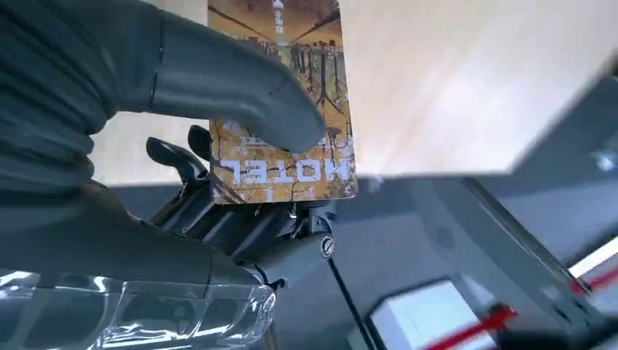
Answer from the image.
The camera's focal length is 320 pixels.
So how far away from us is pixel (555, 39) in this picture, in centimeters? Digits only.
32.6
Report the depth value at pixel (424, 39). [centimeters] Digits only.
26.1
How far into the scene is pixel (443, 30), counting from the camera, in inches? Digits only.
10.4
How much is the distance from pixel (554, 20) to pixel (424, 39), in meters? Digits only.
0.155
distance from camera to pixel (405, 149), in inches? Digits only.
13.9
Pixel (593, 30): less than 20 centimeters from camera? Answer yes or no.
no
